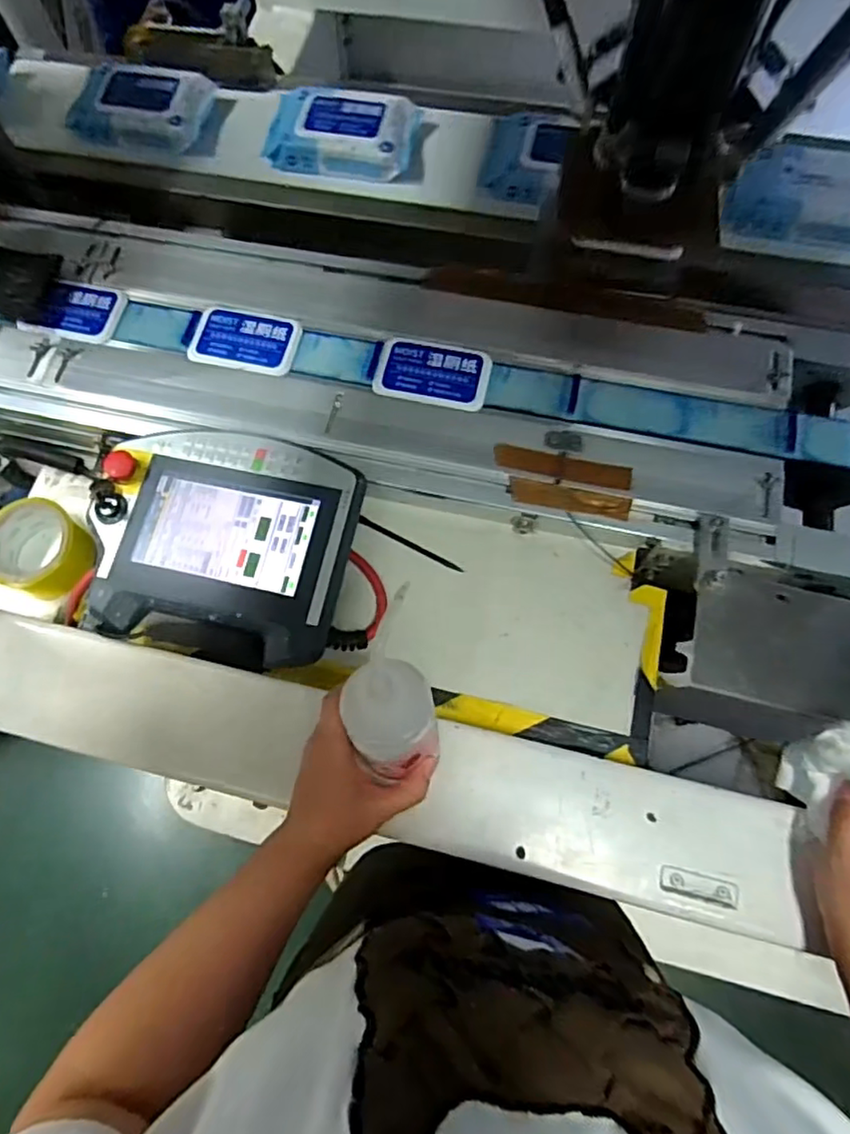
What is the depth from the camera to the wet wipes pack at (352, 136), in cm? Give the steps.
Opposite edges: (269, 128), (420, 144)
Physical span across the line of sight ≈ 18.6 cm
Span in pixels = √((420 − 269)² + (144 − 128)²) = 152 px
Focal length ≈ 620 px
Depth = focal length × physical span ÷ span in pixels = 620 × 18.6 ÷ 152 = 75.9 cm
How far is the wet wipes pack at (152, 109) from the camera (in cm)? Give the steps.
Opposite edges: (68, 111), (220, 127)
Physical span across the line of sight ≈ 19.6 cm
Span in pixels = √((220 − 68)² + (127 − 111)²) = 153 px
Depth = focal length × physical span ÷ span in pixels = 620 × 19.6 ÷ 153 = 79.4 cm
